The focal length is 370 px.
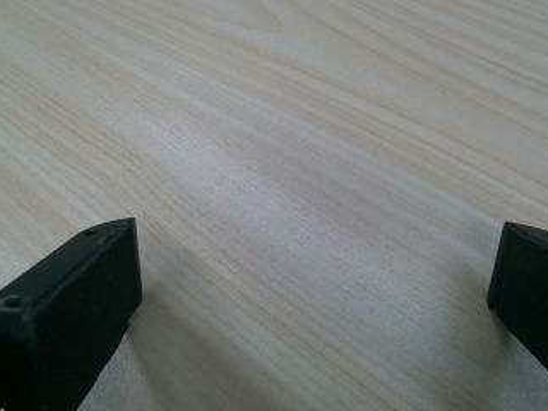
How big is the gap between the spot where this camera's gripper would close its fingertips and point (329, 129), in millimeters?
35

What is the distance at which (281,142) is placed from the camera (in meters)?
0.121

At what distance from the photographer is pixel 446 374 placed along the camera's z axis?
0.090 metres

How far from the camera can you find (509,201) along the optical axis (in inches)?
4.36

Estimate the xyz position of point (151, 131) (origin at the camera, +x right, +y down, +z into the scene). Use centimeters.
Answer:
(-4.1, -2.5, 12.5)

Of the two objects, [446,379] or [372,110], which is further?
[372,110]

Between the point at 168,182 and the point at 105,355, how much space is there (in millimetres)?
58

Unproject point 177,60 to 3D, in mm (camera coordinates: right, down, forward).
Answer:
(-36, -54, 139)

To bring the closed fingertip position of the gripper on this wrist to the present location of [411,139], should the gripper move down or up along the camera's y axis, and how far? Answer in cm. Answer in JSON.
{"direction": "up", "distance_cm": 2.8}

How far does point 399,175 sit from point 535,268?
0.051 metres

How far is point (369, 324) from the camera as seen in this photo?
3.76 inches

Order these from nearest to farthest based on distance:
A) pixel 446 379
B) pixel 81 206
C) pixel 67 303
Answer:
pixel 67 303
pixel 446 379
pixel 81 206

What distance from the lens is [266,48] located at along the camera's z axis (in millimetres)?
142

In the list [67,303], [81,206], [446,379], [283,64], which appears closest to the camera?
[67,303]

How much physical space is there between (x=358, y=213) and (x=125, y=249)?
0.066 m

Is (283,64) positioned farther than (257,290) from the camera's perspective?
Yes

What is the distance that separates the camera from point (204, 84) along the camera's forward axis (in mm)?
134

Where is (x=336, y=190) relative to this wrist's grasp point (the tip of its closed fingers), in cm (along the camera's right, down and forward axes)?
(0.9, -1.1, 0.1)

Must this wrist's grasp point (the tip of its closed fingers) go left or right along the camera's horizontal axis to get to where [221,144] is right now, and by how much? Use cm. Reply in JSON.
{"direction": "left", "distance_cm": 2.7}

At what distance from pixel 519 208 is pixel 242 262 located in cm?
8.4

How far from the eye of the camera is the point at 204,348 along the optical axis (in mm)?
93

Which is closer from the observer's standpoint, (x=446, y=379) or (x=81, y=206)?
(x=446, y=379)

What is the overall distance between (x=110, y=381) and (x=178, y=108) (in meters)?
0.086

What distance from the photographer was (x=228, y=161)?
4.67 inches

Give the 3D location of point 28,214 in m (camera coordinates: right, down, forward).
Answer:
(-0.073, 0.003, 0.111)

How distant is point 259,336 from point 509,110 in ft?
0.368

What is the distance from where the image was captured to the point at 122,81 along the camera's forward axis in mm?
135
